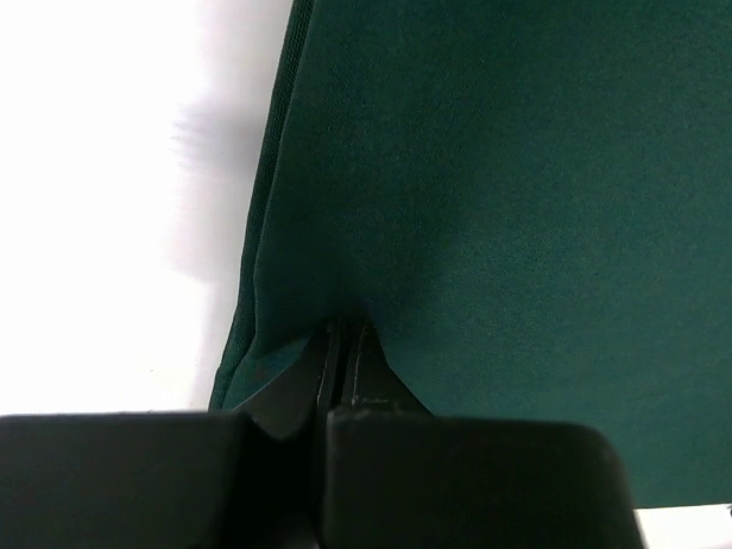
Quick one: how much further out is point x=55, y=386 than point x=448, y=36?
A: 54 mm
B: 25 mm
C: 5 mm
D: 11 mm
A
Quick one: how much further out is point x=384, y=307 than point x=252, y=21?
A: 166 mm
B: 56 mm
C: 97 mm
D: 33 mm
B
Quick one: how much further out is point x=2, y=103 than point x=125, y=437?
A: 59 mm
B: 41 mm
A
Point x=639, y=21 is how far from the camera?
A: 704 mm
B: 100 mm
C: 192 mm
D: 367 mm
B
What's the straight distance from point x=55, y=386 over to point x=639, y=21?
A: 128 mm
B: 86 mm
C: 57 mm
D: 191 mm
D
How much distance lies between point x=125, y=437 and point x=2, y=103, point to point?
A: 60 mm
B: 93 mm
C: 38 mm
B
